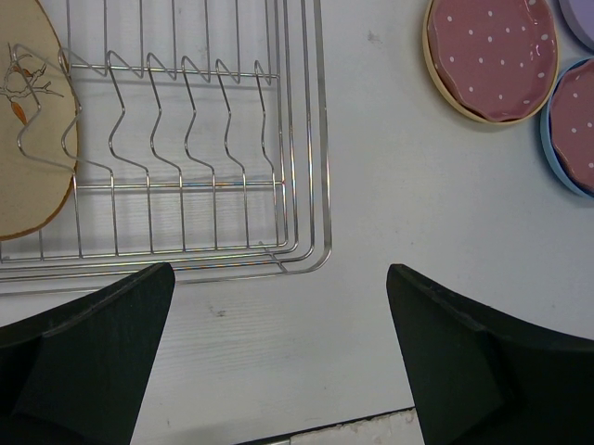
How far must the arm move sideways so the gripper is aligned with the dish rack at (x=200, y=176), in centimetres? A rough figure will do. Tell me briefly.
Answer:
9 centimeters left, more or less.
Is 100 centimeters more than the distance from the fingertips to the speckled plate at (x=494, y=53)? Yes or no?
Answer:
yes
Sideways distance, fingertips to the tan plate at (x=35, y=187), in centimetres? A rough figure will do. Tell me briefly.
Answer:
Best guess: 20 centimeters left.
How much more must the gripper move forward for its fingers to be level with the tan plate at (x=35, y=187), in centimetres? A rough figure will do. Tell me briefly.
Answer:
About 13 centimeters.
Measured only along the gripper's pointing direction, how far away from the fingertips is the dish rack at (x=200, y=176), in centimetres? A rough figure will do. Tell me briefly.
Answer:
Approx. 19 centimeters.
